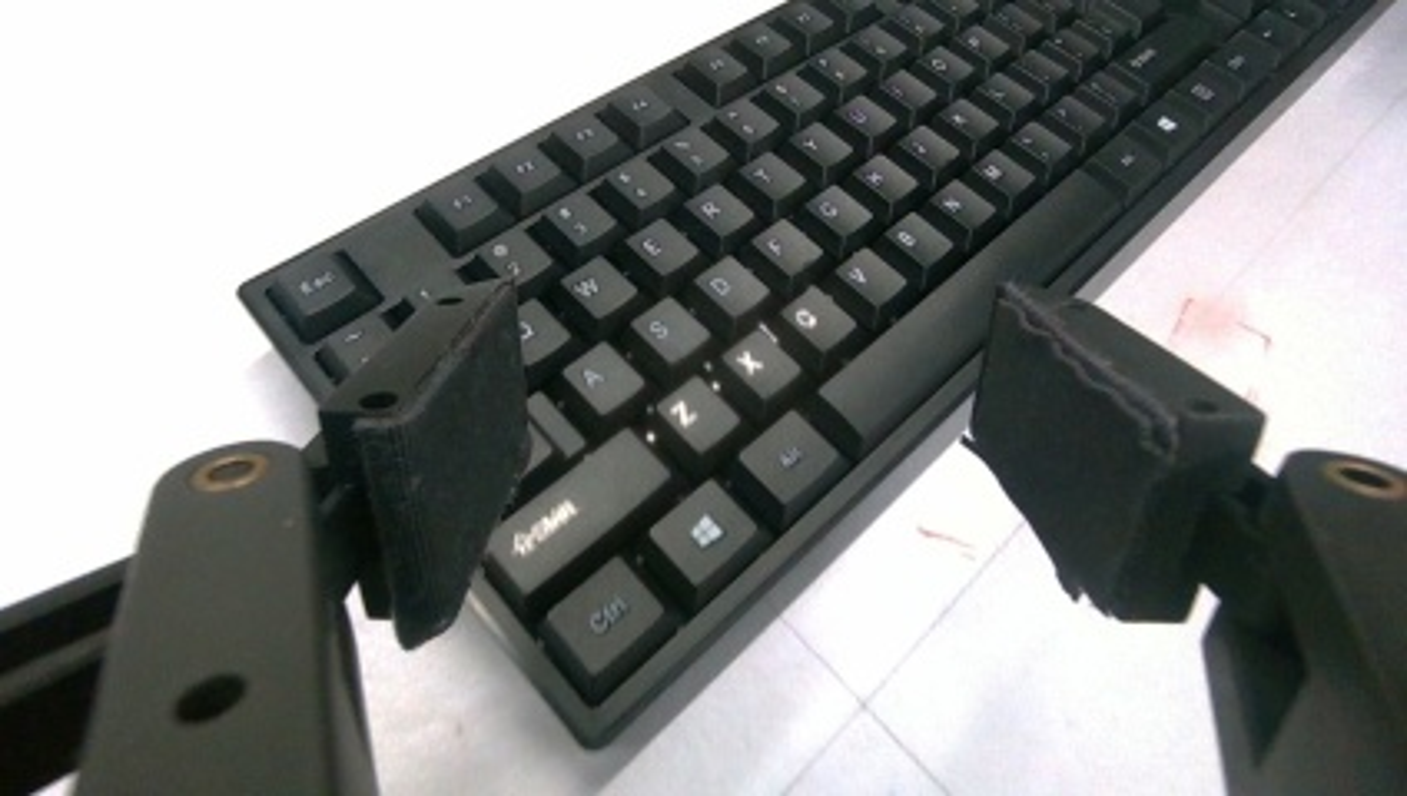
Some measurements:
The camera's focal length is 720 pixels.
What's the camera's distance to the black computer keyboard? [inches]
About 6.8 inches.

